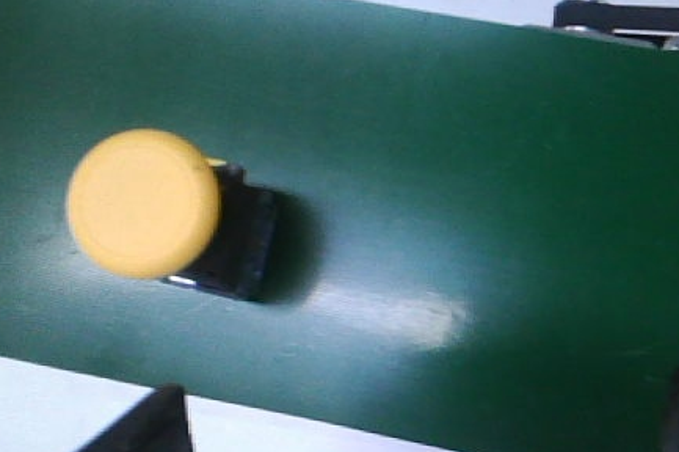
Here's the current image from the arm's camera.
The forward distance from the fingertips along the gripper's axis to the yellow button near (141,193) is 85 mm.
Viewed through the wrist-mounted camera, the yellow button near (141,193) is displaced vertically from the gripper's boresight by 12 mm up.
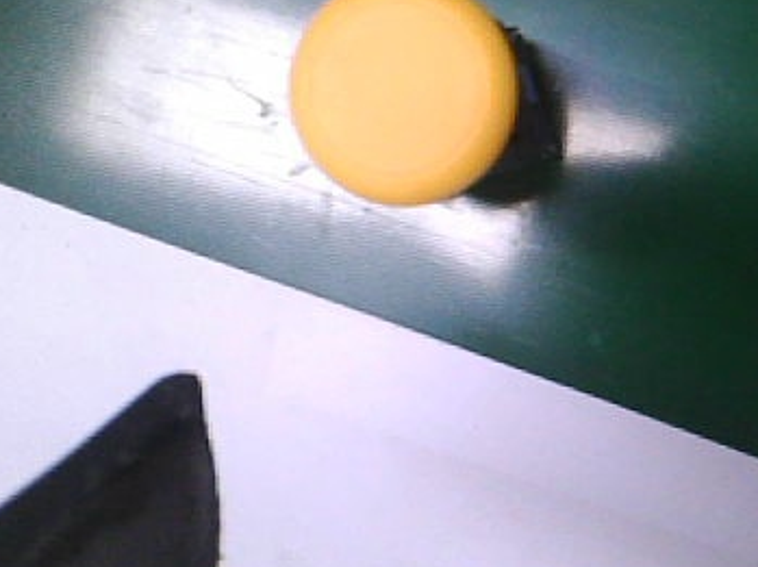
The forward distance from the fingertips along the gripper's axis to the yellow button near (402,79) is 24 mm.
Viewed through the wrist-mounted camera, the yellow button near (402,79) is displaced vertically from the gripper's boresight by 35 mm up.
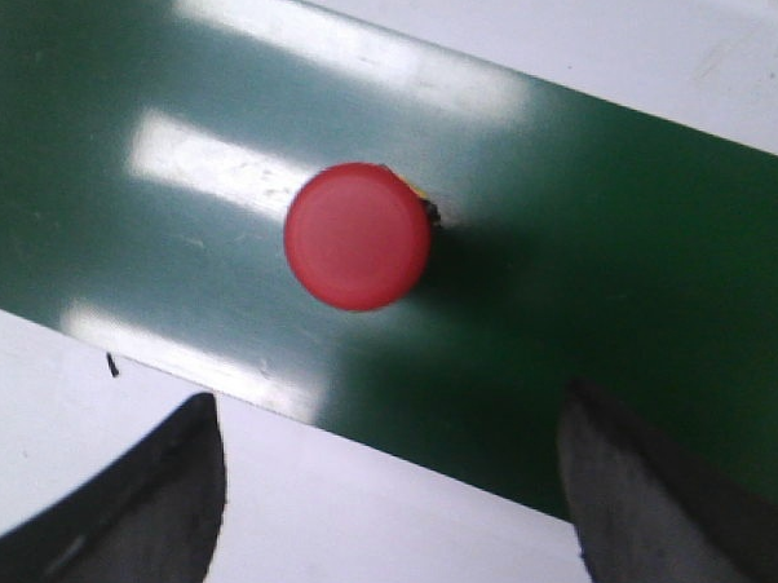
The forward distance from the fingertips along the gripper's axis to the red button near (356,221) is 24 mm.
Viewed through the wrist-mounted camera, the red button near (356,221) is displaced vertically from the gripper's boresight by 34 mm up.
